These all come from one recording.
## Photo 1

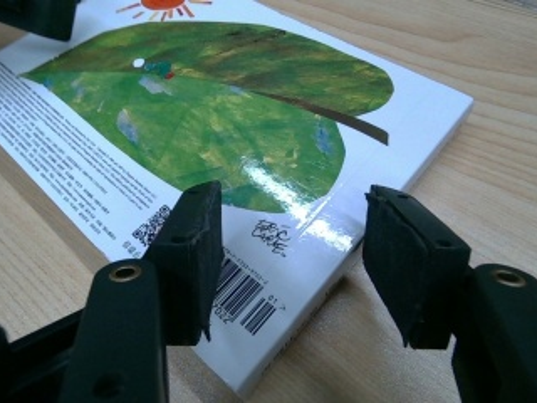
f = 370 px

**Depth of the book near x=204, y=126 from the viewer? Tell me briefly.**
Somewhere near 0.128 meters.

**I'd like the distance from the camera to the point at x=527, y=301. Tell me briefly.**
Close to 0.058 meters.

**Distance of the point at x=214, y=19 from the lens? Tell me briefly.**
Approximately 0.174 meters.

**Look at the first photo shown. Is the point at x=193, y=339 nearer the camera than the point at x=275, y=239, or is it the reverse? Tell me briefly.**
Going with the point at x=193, y=339.

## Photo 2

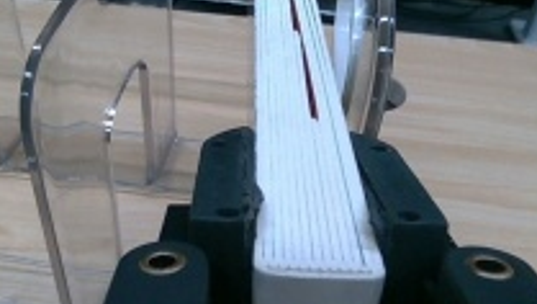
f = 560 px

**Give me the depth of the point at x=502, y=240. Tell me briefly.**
About 0.266 meters from the camera.

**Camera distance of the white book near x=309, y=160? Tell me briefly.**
Around 0.091 meters.

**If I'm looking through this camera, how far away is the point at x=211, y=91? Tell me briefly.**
It's roughly 0.348 meters from the lens.

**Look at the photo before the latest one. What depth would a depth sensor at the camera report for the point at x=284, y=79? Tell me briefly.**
It's 0.141 meters away.

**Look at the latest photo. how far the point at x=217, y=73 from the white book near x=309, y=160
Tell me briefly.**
Estimated: 0.282 meters.

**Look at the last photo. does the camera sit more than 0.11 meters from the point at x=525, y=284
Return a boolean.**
false

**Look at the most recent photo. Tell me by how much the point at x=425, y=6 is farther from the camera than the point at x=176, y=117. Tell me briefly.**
It's 1.643 meters farther away.

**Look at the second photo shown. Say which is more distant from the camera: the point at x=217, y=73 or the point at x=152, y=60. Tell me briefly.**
The point at x=217, y=73 is more distant.

